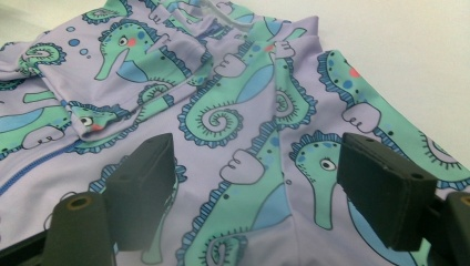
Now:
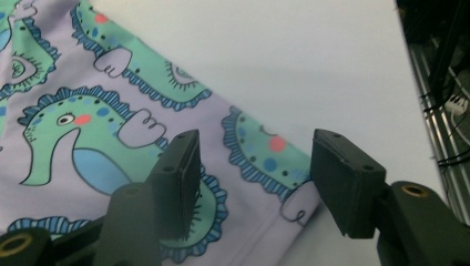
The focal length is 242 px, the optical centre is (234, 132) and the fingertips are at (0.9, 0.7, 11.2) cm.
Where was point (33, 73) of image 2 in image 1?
[292, 110]
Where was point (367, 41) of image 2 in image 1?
out of view
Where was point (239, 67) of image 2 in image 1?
out of view
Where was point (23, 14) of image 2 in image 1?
[284, 54]
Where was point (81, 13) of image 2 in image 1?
[333, 63]
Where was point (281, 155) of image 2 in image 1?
out of view
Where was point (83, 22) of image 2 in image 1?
[333, 71]
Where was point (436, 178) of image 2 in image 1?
out of view
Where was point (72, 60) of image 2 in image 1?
[328, 106]
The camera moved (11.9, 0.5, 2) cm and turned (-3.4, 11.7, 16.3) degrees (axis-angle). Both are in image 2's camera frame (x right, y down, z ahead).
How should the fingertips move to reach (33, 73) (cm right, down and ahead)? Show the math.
Same point in image 1: (292, 110)
Lens distortion: small
Corrected for the turn = (292, 110) rotated by (3.4, -11.7, -16.3) degrees = (232, 88)
Parallax in x = 232 - 33 = 199 px
Pixels from centre = 232 - 234 = -2 px
Depth = (focal length * move right - pixels from centre * move ahead) / parallax = (242 * 11.9 - (-2) * 2) / 199 = (2879.8 - (-4)) / 199 = 2883.8 / 199 = 14.5 cm
Right of the camera ~ -12.2 cm
Down from the camera ~ -3.6 cm
Offset = (right, down, depth) - fingertips = (-12.2, -3.6, 14.5) - (0.9, 0.7, 11.2) = (-13.1, -4.3, 3.3) cm
Between the fingers? no
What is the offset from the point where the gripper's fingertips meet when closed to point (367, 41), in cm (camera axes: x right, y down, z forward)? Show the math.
Same point in image 1: out of view, so can't triangulate
Depth ~ 16.5 cm
Right of the camera ~ 9.2 cm
Down from the camera ~ -6.3 cm
Offset = (right, down, depth) - fingertips = (9.2, -6.3, 16.5) - (0.9, 0.7, 11.2) = (8.3, -7.0, 5.3) cm
Between the fingers? no
